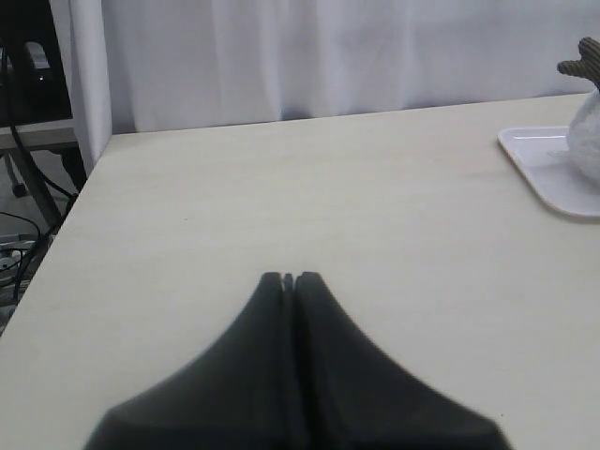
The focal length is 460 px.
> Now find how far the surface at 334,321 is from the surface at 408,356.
9.8 inches
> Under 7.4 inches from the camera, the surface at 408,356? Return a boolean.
false
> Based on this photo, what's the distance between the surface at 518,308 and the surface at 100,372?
12.2 inches
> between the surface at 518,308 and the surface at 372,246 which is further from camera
the surface at 372,246
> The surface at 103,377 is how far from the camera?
13.0 inches
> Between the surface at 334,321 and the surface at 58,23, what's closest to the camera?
the surface at 334,321
